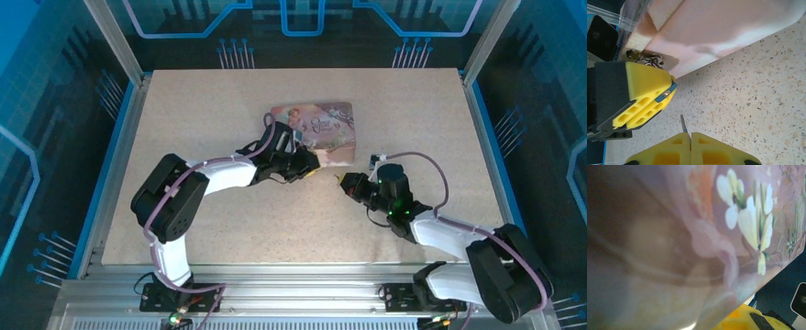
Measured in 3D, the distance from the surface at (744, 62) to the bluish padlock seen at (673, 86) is 81 millimeters.
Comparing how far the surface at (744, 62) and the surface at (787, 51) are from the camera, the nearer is the surface at (787, 51).
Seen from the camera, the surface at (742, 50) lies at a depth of 187 millimeters.
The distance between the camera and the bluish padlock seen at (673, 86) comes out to 153 millimeters.
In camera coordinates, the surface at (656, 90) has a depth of 137 millimeters.
